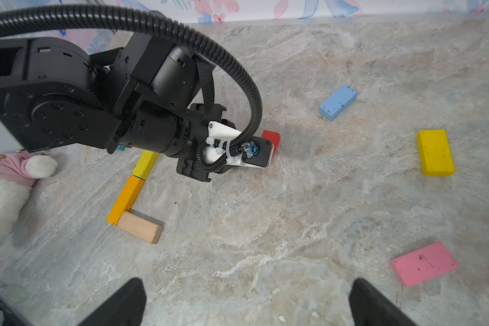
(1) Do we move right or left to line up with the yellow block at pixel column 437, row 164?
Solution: I'd say right.
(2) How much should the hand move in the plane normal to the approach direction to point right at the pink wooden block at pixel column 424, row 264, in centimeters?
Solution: Shift 20.7 cm right and 12.6 cm down.
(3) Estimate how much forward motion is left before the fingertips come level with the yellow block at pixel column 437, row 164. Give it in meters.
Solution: Estimated 0.205 m.
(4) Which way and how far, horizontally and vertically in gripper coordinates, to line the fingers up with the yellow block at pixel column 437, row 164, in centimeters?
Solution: It's 25.4 cm right and 4.4 cm down in the gripper's frame.
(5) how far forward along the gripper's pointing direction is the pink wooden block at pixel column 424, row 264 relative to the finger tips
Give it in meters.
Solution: Looks like 0.122 m.
